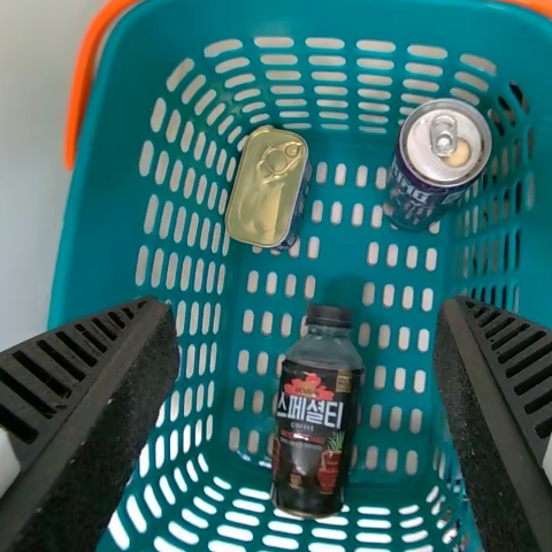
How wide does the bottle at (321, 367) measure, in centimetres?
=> I'd estimate 6.2 centimetres.
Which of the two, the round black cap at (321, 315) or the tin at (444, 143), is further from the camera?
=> The round black cap is more distant.
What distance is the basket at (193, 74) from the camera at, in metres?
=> It's 0.302 metres away.
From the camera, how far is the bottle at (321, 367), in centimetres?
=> I'd say 34.5 centimetres.
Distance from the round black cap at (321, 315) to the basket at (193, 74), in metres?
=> It comes to 0.198 metres.
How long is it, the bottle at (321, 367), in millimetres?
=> around 160 millimetres
